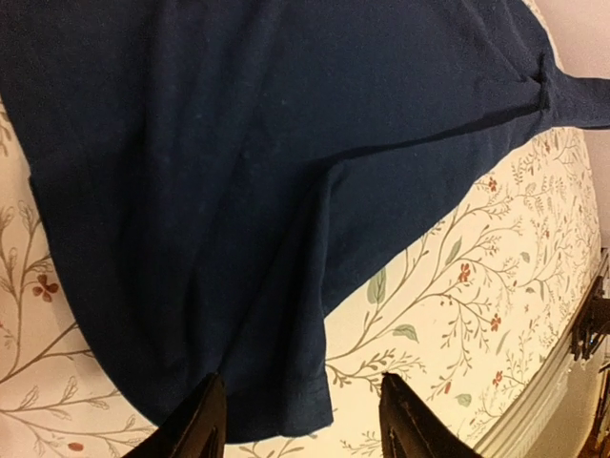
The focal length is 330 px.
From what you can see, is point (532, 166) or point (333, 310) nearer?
point (333, 310)

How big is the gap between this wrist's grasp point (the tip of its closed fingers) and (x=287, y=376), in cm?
5.3

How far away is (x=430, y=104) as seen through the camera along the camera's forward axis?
0.213 m

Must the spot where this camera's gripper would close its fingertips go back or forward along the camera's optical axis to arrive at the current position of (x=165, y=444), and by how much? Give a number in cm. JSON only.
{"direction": "back", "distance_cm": 3.9}

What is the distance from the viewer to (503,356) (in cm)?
25.4

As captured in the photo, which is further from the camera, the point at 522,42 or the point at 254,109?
the point at 522,42

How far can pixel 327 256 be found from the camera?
0.538 ft

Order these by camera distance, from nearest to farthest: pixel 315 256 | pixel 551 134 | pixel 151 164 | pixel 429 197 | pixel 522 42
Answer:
pixel 151 164 < pixel 315 256 < pixel 429 197 < pixel 522 42 < pixel 551 134

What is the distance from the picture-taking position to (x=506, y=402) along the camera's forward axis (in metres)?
0.261

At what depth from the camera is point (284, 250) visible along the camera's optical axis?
0.153 meters

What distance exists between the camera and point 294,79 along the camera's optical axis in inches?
6.54

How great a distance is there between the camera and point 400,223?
18.7 centimetres

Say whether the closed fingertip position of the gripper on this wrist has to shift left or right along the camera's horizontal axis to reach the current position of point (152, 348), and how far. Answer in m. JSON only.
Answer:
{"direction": "left", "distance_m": 0.065}

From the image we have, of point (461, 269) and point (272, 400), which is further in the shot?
point (461, 269)

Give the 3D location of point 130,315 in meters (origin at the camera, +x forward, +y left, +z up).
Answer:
(0.121, 0.073, -0.038)

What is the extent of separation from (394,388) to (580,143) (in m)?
0.619

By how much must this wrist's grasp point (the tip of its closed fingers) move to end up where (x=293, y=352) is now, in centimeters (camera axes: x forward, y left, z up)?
(5.0, 0.5, -0.8)

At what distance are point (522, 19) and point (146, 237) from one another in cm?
43.9

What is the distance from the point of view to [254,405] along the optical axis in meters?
0.138

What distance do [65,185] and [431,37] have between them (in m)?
0.270

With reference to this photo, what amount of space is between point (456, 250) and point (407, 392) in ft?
0.554

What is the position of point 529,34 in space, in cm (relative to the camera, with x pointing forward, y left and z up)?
(27.9, -27.4, 22.8)

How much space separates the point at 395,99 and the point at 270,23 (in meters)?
0.094

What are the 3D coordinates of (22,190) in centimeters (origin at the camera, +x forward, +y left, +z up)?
(10.6, 12.4, 1.5)

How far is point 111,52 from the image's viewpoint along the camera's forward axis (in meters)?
0.125

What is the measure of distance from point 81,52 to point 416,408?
19.5 centimetres

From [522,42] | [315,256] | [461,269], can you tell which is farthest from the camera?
[522,42]
